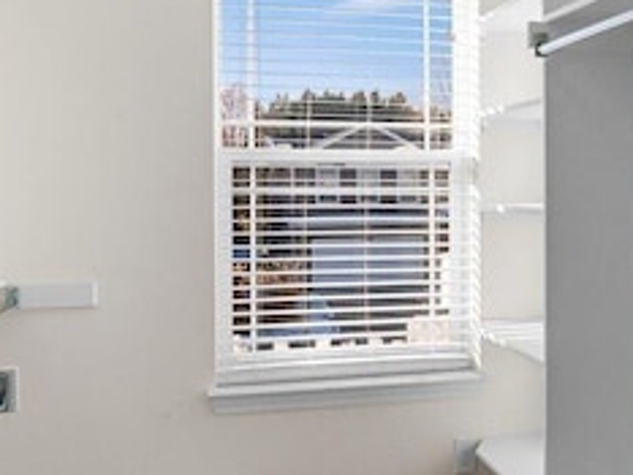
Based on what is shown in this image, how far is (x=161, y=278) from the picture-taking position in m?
2.81

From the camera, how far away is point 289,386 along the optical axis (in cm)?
290

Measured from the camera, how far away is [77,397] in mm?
2792

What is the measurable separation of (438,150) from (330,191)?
1.36 feet

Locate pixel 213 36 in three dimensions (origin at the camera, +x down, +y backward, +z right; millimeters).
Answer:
(-659, -2787, -327)

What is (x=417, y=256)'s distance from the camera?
301cm

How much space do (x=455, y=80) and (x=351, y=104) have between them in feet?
1.27

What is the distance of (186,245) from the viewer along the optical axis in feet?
9.25

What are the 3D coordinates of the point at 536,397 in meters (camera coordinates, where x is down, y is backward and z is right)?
(0.57, -3.03, 0.79)

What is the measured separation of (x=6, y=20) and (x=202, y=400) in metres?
1.33

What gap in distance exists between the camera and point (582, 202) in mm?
2211

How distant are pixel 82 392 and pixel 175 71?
104 cm

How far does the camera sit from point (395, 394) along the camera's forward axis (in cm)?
295

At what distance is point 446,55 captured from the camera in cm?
297

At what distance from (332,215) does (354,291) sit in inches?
10.8

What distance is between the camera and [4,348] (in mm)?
2746

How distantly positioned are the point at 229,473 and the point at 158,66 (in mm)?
1340

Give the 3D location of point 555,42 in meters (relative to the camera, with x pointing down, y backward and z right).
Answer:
(-0.48, -2.02, 0.59)
